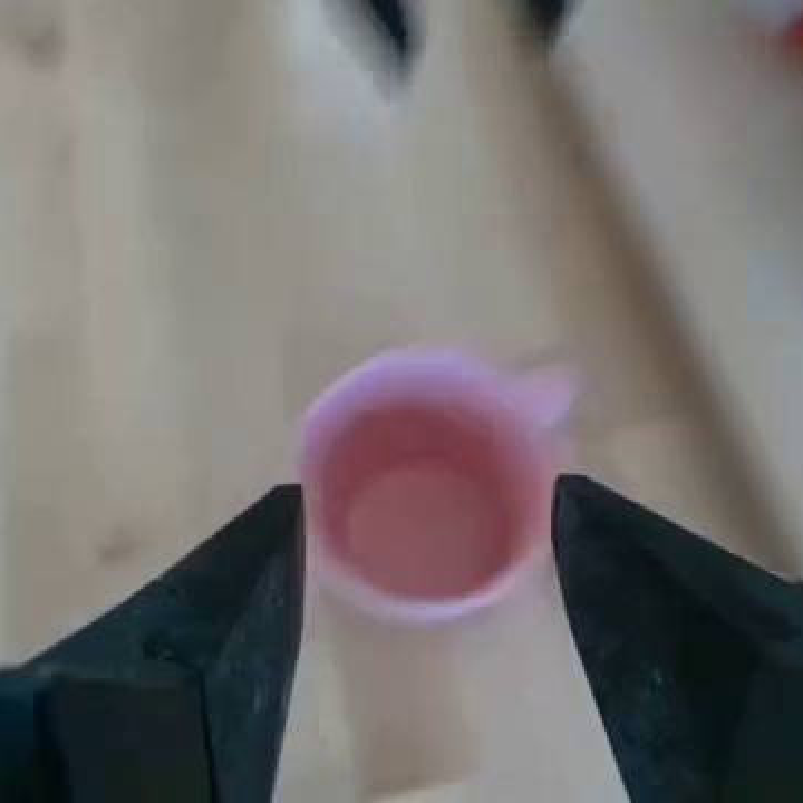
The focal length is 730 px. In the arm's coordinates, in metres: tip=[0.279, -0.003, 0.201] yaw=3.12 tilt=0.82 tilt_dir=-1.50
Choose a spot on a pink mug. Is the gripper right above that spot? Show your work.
Pink mug: pixel (431, 431)
Spot straight below the gripper: (435, 679)
Offset right in the image ≈ 0.002 m
Offset up in the image ≈ 0.090 m
Image right, in the arm's axes = (cos(yaw), sin(yaw)) = (cos(3.12), sin(3.12)) = (-1.000, 0.022)
Image up, in the arm's axes = (-sin(yaw), cos(yaw)) = (-0.022, -1.000)
Move = offset right × image right + offset up × image up = 0.002 × (-1.000, 0.022) + 0.090 × (-0.022, -1.000) = (-0.004, -0.090) m
New position = tip + move = (0.279, -0.003) + (-0.004, -0.090) = (0.275, -0.093) m
Length of the move = √((-0.004)² + (-0.090)²) = 0.090 m
Lined up (within 0.02 m)? 0.090 ≥ 0.02, so no
